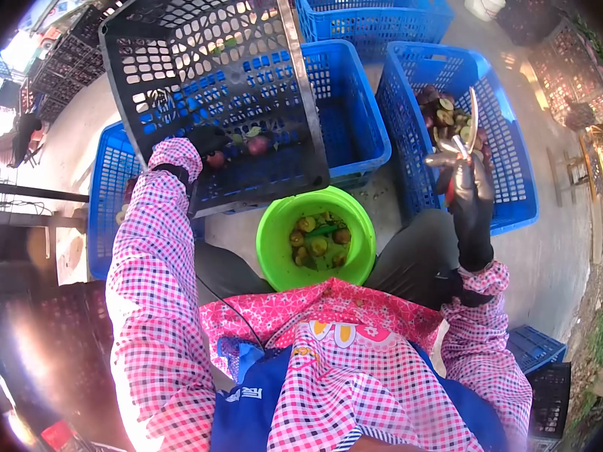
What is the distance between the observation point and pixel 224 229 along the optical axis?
0.829 metres

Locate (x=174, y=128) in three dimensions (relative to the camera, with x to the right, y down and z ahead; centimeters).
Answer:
(-36.0, -28.0, 54.4)

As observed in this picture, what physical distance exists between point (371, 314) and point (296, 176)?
12.04 inches

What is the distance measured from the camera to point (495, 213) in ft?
1.879

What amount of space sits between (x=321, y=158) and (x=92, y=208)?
0.823 m

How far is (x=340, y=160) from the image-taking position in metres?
0.763

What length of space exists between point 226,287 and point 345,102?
0.659m

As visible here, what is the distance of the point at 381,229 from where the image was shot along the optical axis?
0.741 metres

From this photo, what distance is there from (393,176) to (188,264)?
0.662 m

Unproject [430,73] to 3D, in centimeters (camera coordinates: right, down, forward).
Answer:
(42.6, -51.3, 55.5)

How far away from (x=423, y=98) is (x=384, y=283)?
0.661 m

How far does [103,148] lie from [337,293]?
0.936 metres

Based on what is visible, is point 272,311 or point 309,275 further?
point 309,275

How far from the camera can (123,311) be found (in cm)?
17.5

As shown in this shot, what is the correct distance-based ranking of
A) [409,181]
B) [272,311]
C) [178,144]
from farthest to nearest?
[409,181] > [272,311] > [178,144]

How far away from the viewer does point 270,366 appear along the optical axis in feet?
0.859

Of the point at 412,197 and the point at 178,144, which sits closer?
the point at 178,144

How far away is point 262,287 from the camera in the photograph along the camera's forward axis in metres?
0.524

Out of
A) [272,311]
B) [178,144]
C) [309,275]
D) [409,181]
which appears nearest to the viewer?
[178,144]

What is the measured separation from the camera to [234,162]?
2.047 feet

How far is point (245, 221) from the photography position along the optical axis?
0.845 m

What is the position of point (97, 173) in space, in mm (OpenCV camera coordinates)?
(-750, -199, 586)

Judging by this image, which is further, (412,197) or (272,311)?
(412,197)
